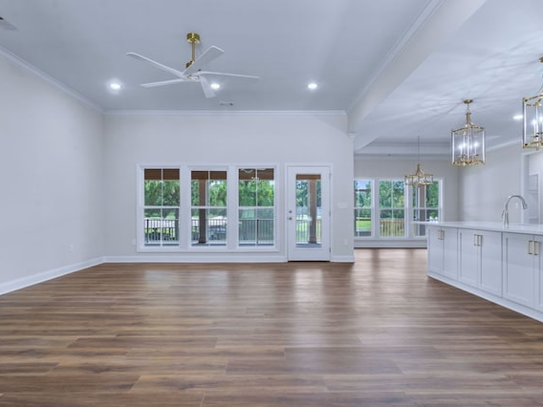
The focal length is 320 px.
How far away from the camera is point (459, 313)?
11.2ft

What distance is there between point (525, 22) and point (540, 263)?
220cm

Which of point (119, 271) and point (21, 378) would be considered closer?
point (21, 378)

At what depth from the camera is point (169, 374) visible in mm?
2148

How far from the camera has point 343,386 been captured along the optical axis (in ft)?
6.61

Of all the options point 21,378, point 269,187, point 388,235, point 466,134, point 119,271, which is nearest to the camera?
point 21,378

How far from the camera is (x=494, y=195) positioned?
866cm

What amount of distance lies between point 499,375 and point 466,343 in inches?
20.3

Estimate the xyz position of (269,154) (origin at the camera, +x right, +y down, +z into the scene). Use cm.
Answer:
(-5, -103, 678)

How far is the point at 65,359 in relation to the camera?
93.0 inches

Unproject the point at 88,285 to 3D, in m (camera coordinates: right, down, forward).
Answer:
(-2.66, 1.19, 4.70)

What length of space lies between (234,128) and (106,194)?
2.98 metres

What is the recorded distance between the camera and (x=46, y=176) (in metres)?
5.01

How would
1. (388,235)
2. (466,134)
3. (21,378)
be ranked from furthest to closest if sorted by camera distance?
(388,235) → (466,134) → (21,378)

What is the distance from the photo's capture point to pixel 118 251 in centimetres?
666

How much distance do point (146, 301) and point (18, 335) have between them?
4.16 ft

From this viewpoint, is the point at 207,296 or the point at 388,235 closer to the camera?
the point at 207,296

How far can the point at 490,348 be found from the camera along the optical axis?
2.56 meters

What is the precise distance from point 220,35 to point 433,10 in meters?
2.28

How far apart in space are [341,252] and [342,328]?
12.7 ft

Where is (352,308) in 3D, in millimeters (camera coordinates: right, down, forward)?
(899, 1165, 3603)

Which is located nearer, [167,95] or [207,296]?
[207,296]

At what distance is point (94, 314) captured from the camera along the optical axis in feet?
11.1
